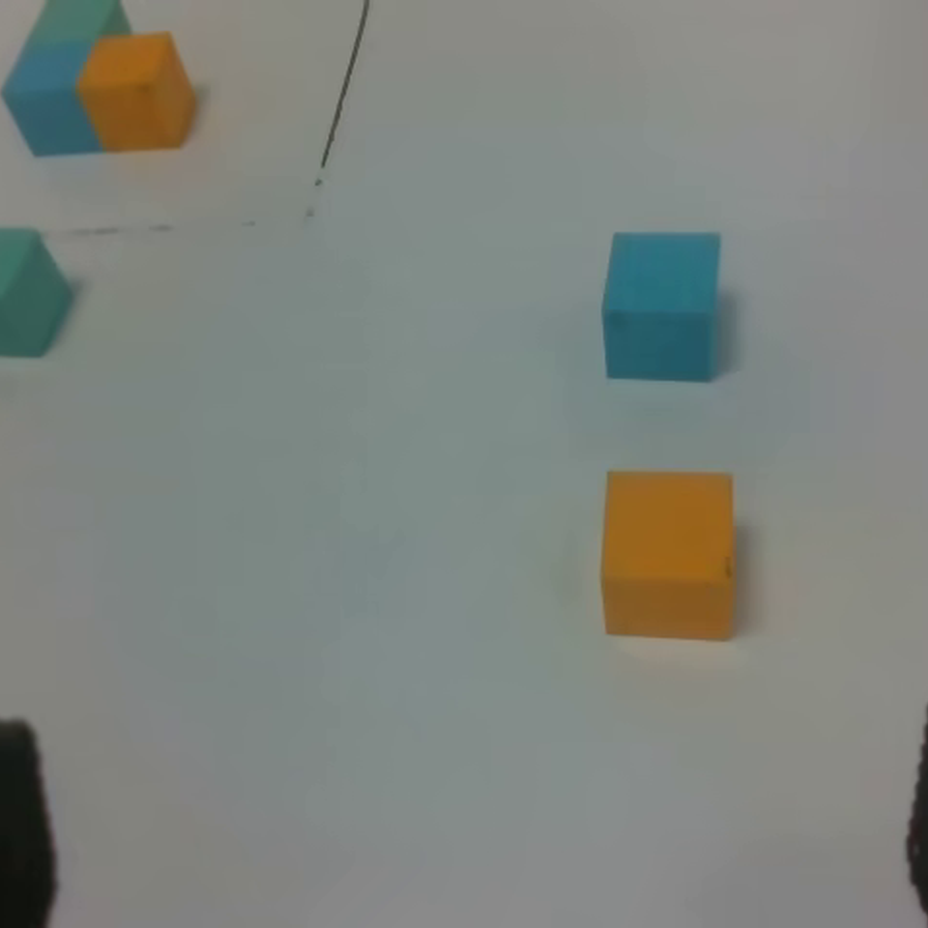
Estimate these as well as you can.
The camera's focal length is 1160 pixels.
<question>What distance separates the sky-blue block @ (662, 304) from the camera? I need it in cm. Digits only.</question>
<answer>40.7</answer>
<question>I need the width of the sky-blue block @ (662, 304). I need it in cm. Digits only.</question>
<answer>3.9</answer>
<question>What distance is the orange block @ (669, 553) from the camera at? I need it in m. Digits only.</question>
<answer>0.352</answer>
